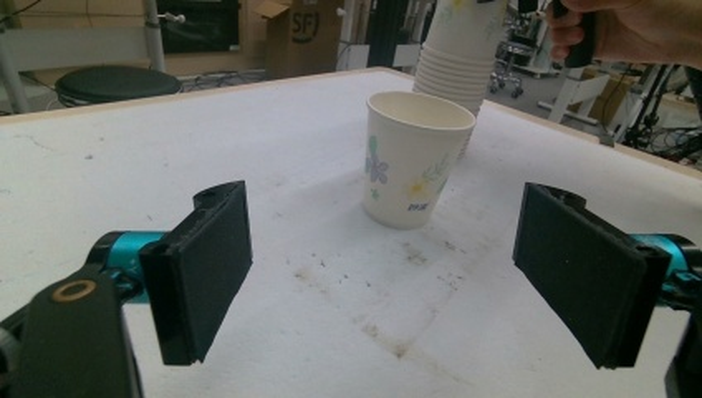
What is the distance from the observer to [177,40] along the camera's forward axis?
244.9cm

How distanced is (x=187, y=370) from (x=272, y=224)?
0.108 m

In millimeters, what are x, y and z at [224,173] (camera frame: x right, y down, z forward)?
(-103, -21, 291)

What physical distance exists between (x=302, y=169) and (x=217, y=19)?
109.12 inches

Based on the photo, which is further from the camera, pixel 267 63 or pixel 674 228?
pixel 267 63

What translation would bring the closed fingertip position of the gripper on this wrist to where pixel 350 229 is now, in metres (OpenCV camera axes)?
(-0.010, 0.014, 0.137)

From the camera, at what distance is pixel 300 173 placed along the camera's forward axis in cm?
30.8

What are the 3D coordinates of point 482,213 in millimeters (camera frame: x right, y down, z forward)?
(108, 12, 294)

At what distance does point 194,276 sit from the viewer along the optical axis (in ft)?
0.246

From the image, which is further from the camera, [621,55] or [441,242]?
[621,55]

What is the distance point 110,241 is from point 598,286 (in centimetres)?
10.7

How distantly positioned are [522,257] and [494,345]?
0.319 feet

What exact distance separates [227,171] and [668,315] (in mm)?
321

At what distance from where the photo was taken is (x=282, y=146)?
34.6 cm

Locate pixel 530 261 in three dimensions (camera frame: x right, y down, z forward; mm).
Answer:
(51, 18, 103)

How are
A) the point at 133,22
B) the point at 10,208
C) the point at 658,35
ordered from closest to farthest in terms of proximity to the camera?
1. the point at 10,208
2. the point at 658,35
3. the point at 133,22

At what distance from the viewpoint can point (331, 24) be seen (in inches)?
101.67

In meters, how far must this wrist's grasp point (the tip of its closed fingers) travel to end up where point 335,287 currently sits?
0.101

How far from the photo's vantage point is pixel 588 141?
0.500 metres

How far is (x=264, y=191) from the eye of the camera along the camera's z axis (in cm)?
27.6

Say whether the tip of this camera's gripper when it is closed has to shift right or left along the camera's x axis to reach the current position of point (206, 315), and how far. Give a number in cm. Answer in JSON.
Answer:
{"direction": "left", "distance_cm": 4.2}

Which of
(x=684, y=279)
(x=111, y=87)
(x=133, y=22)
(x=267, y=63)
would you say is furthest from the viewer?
(x=267, y=63)

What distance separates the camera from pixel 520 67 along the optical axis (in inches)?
155.79

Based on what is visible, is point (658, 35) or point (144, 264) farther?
point (658, 35)

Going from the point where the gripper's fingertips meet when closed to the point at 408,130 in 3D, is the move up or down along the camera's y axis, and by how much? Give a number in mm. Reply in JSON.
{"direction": "up", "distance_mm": 48}

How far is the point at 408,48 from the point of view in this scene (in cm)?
260.2

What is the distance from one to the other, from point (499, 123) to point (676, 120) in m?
2.281
